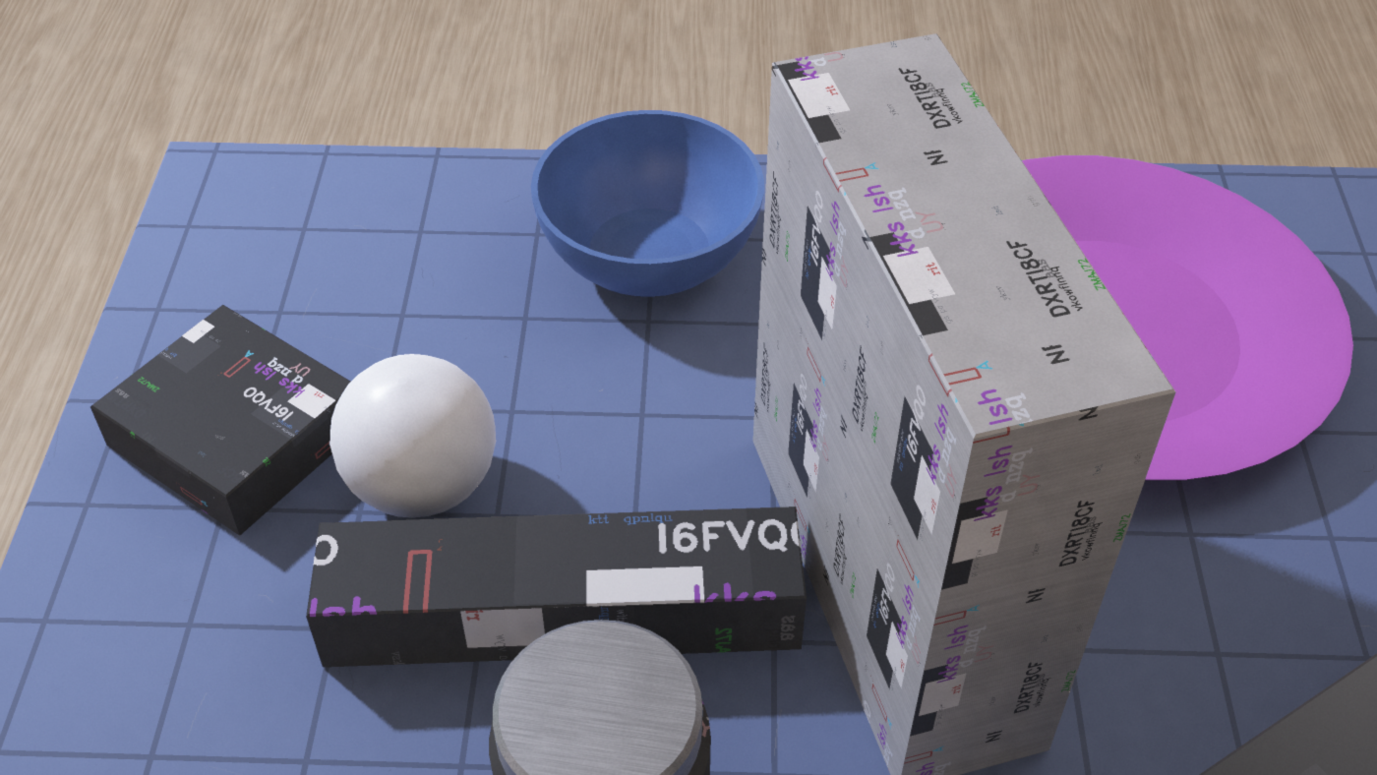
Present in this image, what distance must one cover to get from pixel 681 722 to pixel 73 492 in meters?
0.324

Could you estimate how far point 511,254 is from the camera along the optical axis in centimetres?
75.8

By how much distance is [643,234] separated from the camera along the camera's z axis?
76.1 centimetres

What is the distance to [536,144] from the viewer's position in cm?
207.2

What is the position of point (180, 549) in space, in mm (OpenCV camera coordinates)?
(-209, 67, 640)

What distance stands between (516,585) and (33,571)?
207 mm

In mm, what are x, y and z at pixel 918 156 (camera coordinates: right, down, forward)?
(73, -73, 495)

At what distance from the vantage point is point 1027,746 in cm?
57.1

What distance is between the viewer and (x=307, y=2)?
2.287 meters

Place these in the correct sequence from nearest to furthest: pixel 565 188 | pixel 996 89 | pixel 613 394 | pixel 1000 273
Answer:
pixel 1000 273 → pixel 613 394 → pixel 565 188 → pixel 996 89

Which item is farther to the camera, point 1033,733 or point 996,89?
point 996,89

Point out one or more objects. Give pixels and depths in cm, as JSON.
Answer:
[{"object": "bowl", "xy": [647, 200], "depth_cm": 77.3}, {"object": "ball", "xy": [412, 436], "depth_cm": 60.4}]

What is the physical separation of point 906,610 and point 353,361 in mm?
312

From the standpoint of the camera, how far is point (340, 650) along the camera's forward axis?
23.37 inches

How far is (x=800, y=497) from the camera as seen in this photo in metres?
0.617

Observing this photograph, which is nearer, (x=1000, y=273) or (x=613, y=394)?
(x=1000, y=273)

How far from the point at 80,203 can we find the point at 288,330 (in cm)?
141.6

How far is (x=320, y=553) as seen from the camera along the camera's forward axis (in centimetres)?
59.4
